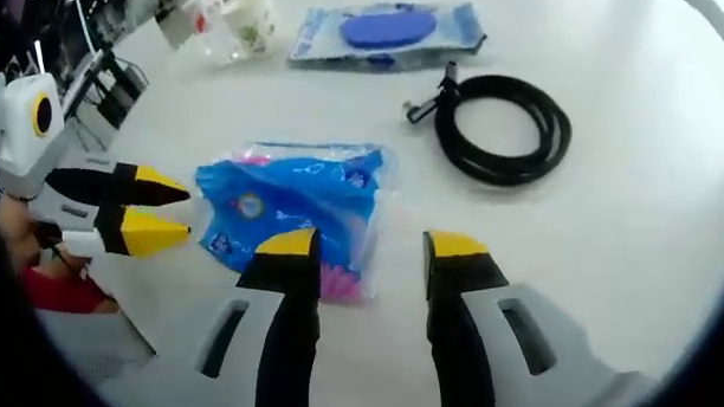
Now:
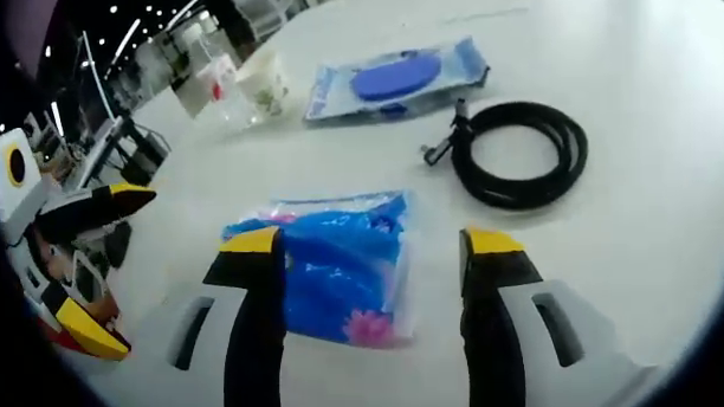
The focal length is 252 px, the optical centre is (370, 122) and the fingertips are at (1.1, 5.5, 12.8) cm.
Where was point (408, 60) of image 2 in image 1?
[403, 14]
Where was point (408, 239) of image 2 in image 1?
[383, 198]
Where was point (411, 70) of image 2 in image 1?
[404, 24]
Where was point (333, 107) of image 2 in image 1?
[319, 49]
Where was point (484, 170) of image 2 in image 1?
[465, 139]
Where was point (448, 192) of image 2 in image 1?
[428, 152]
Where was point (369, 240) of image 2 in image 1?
[343, 194]
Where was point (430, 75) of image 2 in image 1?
[423, 32]
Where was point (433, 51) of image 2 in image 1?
[430, 9]
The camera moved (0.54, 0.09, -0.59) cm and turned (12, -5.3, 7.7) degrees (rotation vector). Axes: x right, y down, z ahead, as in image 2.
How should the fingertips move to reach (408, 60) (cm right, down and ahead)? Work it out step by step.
Same point in image 1: (403, 14)
Lens distortion: small
Corrected for the turn = (403, 14) rotated by (-12, 5.3, -7.7) degrees = (413, 66)
Parallax in y = 66 − 60 = 6 px, too small to triangulate
Depth ≈ 30.6 cm
Right of the camera ≈ 4.8 cm
Down from the camera ≈ -7.7 cm
Offset = (right, down, depth) − fingertips = (4.8, -7.7, 30.6) − (1.1, 5.5, 12.8) = (3.7, -13.2, 17.8) cm
Between the fingers? no
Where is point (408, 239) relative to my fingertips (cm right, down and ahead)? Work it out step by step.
Same point in image 1: (383, 198)
Lens distortion: too large to triangulate
Depth ≈ 14.9 cm
Right of the camera ≈ 2.5 cm
Down from the camera ≈ 7.6 cm
Offset = (right, down, depth) − fingertips = (2.5, 7.6, 14.9) − (1.1, 5.5, 12.8) = (1.4, 2.1, 2.1) cm
Between the fingers? no
